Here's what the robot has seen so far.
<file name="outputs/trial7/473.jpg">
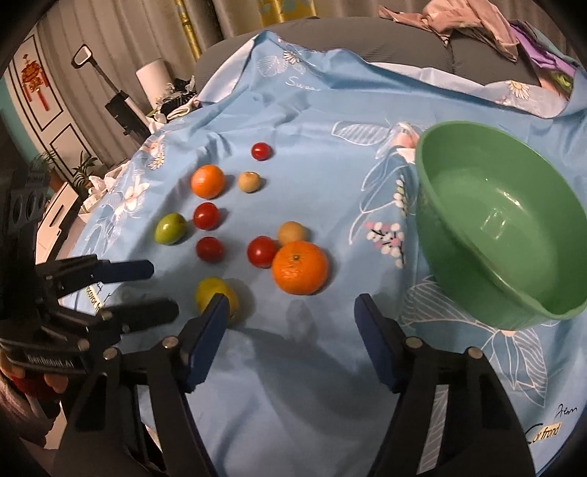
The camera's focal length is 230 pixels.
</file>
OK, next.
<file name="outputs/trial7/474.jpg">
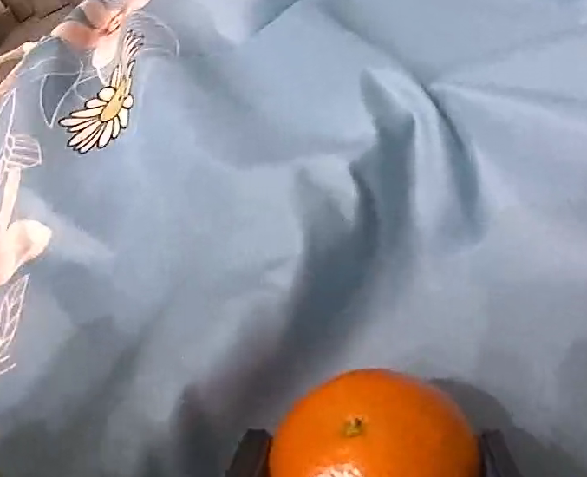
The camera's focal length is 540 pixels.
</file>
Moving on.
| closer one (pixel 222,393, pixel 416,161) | Pixel 222,393 |
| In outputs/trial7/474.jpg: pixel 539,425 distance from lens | 11.5 cm |
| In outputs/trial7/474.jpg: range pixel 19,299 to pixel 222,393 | 12.6 cm |
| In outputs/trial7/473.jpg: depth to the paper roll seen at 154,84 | 79.7 cm |
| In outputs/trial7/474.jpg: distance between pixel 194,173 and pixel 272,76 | 5.6 cm |
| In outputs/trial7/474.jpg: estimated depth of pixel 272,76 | 20.3 cm |
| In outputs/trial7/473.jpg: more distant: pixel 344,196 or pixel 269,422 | Pixel 344,196 |
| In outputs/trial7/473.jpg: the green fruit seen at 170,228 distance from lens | 22.9 cm |
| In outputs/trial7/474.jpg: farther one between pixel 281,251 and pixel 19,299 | Pixel 19,299 |
